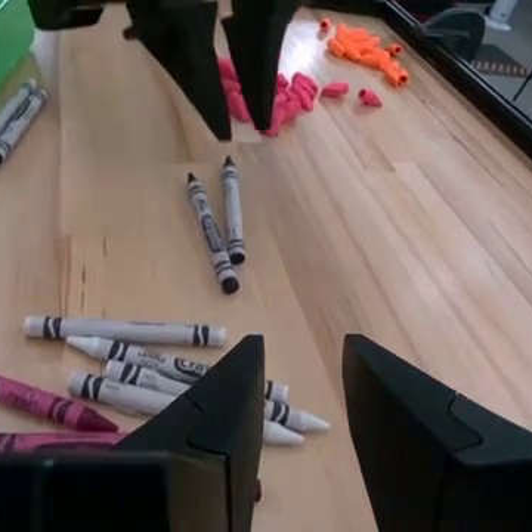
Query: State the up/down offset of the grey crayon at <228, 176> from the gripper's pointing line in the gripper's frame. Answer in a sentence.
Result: To bring the jaws onto the grey crayon at <228, 176> vertically in the wrist view, the gripper should travel 0.5 cm up.
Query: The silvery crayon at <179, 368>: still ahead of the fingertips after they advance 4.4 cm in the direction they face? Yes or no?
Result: Yes.
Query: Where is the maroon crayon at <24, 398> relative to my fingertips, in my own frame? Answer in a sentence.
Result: Measured from the fingertips in the gripper frame, the maroon crayon at <24, 398> lies 9.6 cm to the left, 4.8 cm down and 4.7 cm forward.
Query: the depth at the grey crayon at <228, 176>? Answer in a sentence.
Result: In camera coordinates, the grey crayon at <228, 176> has a depth of 29.0 cm.
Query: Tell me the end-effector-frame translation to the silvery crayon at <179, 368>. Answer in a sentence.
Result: The fingertips will meet the silvery crayon at <179, 368> after a gripper-frame move of 4.4 cm to the left, 4.9 cm down and 6.9 cm forward.
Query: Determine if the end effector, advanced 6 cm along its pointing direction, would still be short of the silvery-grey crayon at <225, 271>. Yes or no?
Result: Yes.
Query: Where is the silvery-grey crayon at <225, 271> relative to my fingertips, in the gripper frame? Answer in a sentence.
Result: Using the gripper's own axes, the move from the fingertips to the silvery-grey crayon at <225, 271> is 2.9 cm to the left, 2.8 cm down and 12.3 cm forward.
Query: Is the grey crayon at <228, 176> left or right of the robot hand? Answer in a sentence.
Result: In this image, the grey crayon at <228, 176> sits on the gripper's left.
